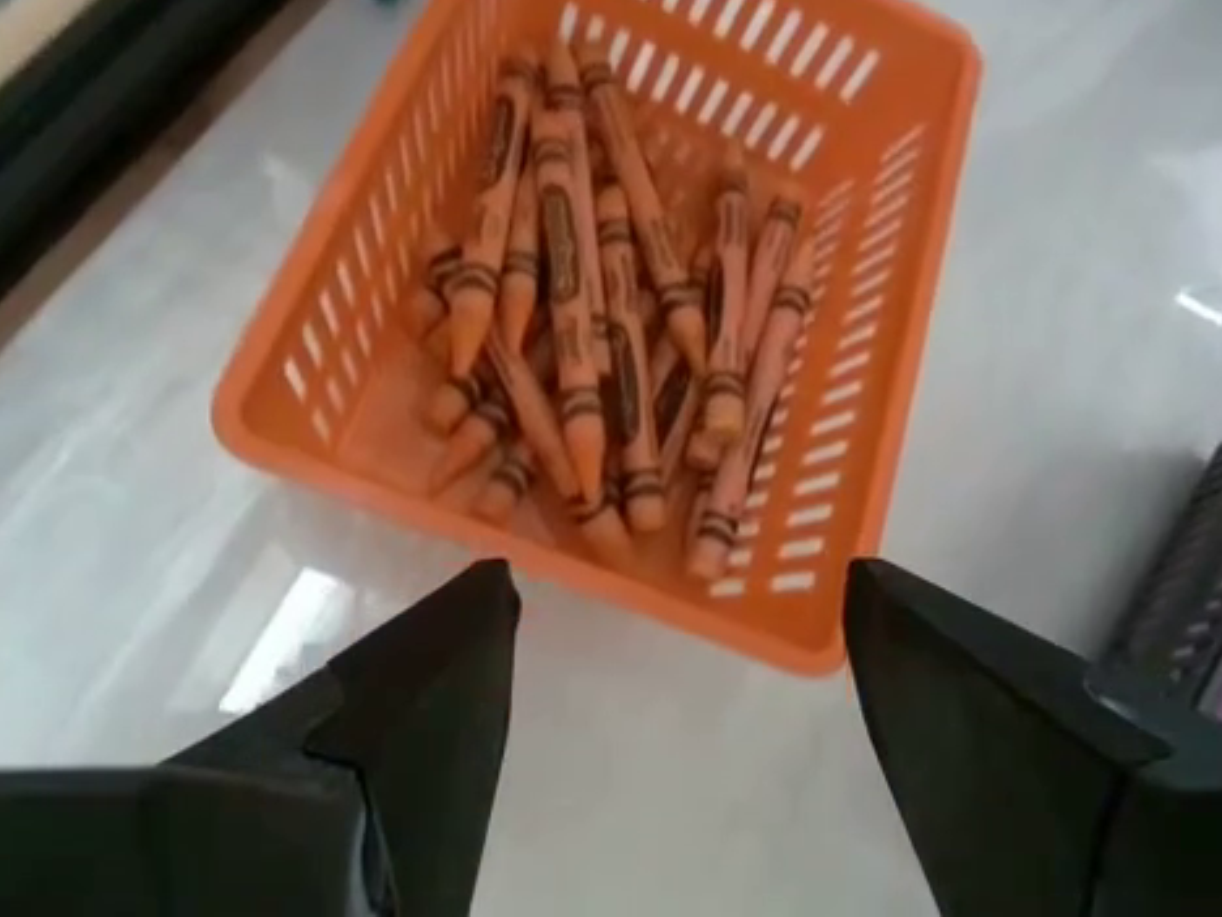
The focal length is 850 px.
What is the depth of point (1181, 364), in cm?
27.1
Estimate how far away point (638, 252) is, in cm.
20.8
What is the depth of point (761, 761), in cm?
20.1
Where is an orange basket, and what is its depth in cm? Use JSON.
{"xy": [813, 69], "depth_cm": 20.5}
